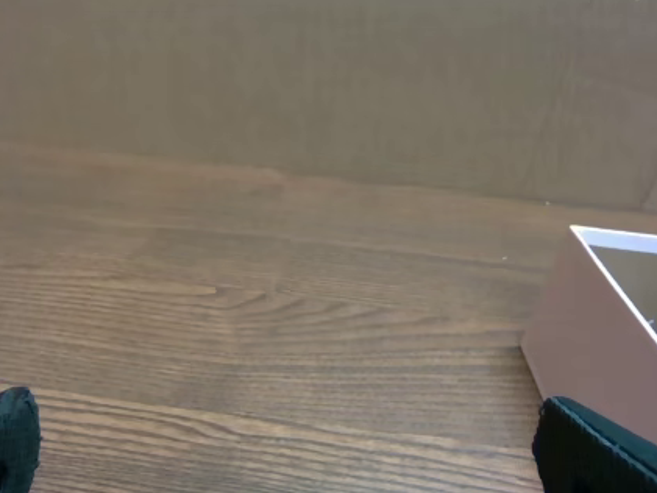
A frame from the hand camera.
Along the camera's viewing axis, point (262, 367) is 33.5 cm out.
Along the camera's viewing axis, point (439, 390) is 34.0 cm out.
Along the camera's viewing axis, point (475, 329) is 40.1 cm out.
